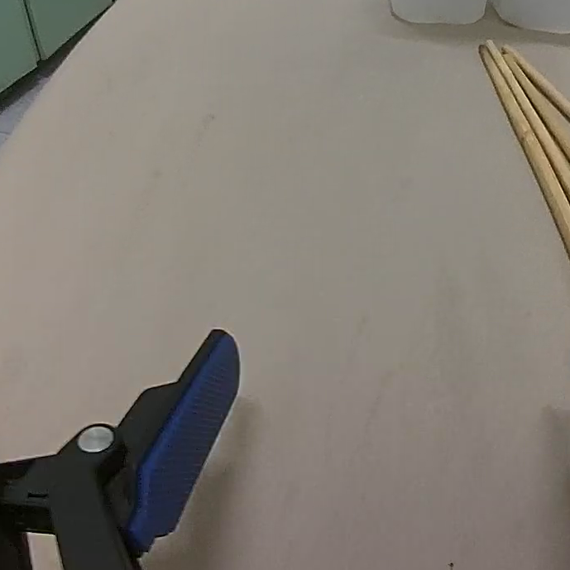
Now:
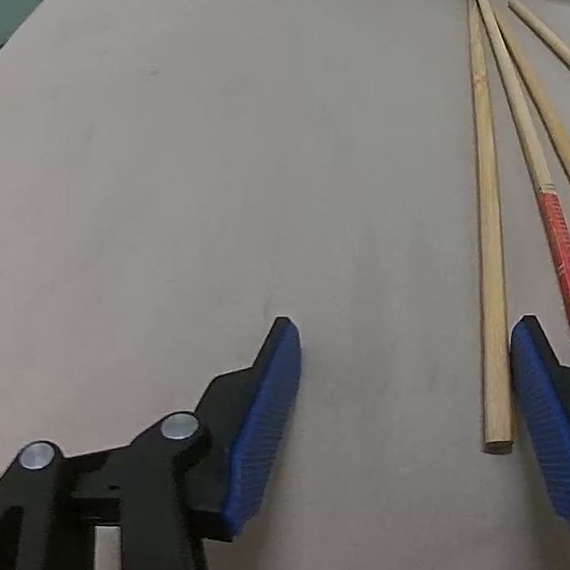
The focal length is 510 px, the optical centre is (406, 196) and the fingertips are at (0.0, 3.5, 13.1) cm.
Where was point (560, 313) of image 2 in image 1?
out of view
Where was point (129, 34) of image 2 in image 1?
[174, 86]
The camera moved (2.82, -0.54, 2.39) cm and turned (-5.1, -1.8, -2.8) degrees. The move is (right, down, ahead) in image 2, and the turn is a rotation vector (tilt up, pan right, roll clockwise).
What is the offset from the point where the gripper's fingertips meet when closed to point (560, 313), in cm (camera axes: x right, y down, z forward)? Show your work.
In image 1: out of view, so can't triangulate
Depth by eye ≈ 13.6 cm
Right of the camera ≈ 4.3 cm
Down from the camera ≈ 3.3 cm
Offset = (right, down, depth) - fingertips = (4.3, 3.3, 13.6) - (0.0, 3.5, 13.1) = (4.3, -0.2, 0.5) cm
Between the fingers? maybe
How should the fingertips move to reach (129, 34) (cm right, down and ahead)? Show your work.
In image 1: (174, 86)
Lens distortion: too large to triangulate
Depth by eye ≈ 22.6 cm
Right of the camera ≈ -14.3 cm
Down from the camera ≈ -8.4 cm
Offset = (right, down, depth) - fingertips = (-14.3, -8.4, 22.6) - (0.0, 3.5, 13.1) = (-14.3, -11.9, 9.5) cm
Between the fingers? no
